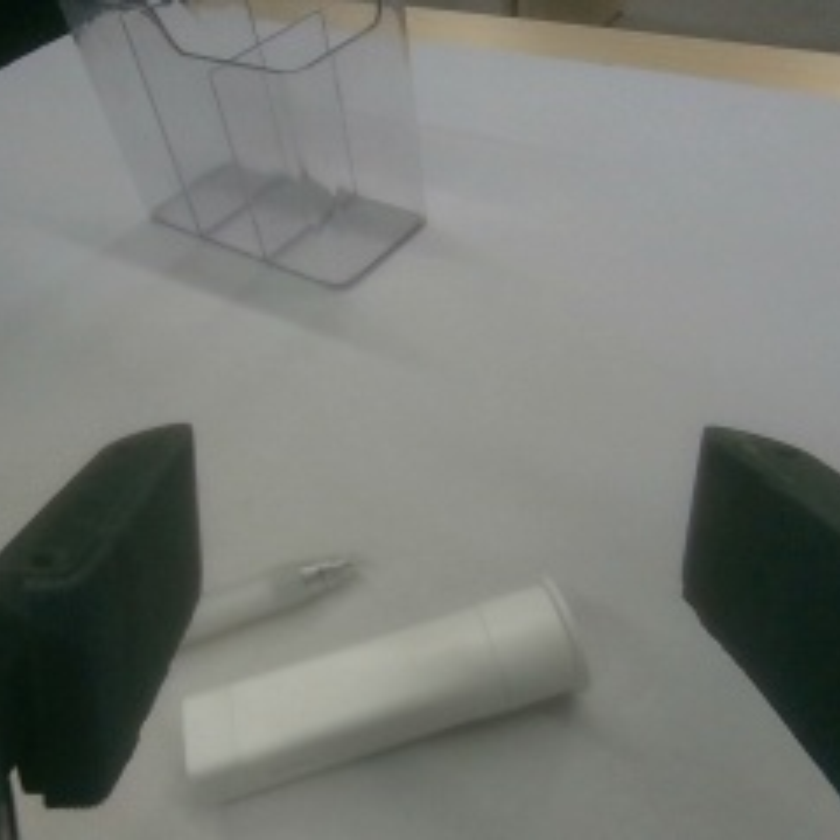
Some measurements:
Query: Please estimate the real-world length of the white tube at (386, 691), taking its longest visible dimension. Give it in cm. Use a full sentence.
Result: Based on the photo, the length of the white tube at (386, 691) is estimated at 8.7 centimetres.
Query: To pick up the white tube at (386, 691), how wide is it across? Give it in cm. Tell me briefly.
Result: The white tube at (386, 691) measures 2.4 centimetres across.
